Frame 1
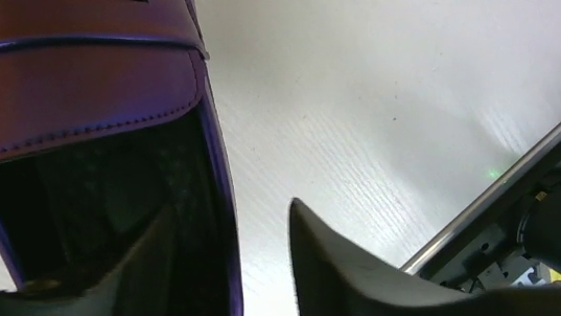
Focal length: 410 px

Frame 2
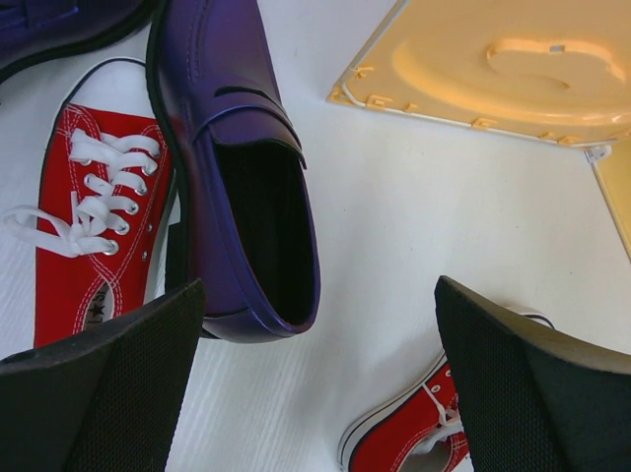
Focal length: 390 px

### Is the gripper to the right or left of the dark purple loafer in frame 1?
right

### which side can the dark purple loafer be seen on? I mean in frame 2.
left

